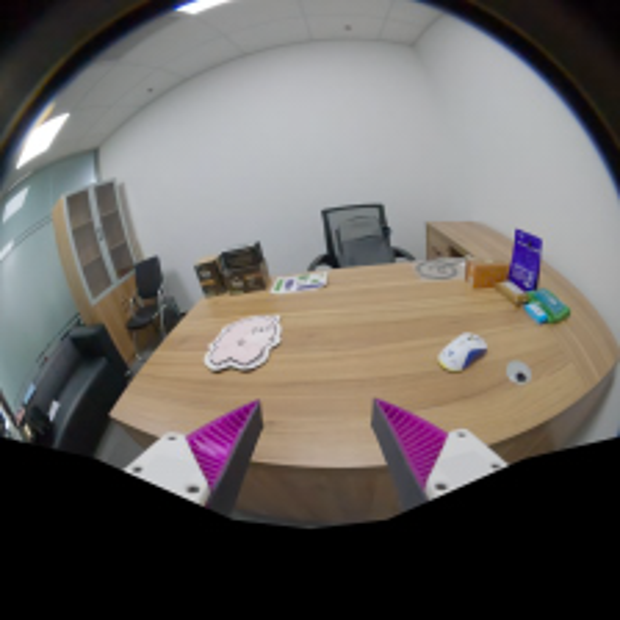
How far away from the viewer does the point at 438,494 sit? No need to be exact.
5 centimeters
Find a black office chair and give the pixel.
361,233
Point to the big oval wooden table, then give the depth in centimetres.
333,347, 53 centimeters
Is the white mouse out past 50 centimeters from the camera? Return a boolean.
false
